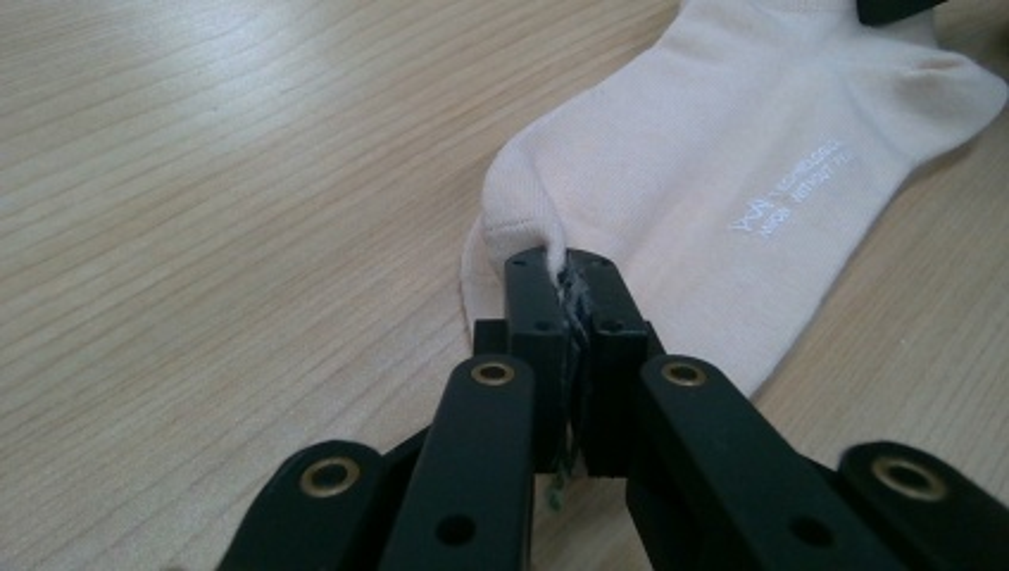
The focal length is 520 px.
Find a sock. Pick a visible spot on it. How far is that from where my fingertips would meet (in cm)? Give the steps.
Where the fingertips would meet: at (548, 320), depth ≈ 11.4 cm
Sock: at (717, 170), depth ≈ 13.3 cm
Ahead = object depth - fingertip depth = 13.3 - 11.4 = 1.9 cm
Right of the fingertips ≈ 4.5 cm
Down from the fingertips ≈ -3.7 cm
Distance = √(ahead² + right² + down²) = √(1.9² + 4.5² + (-3.7)²) = 6.1 cm
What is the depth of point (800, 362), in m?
0.12
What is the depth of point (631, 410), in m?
0.08
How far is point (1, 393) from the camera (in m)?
0.10
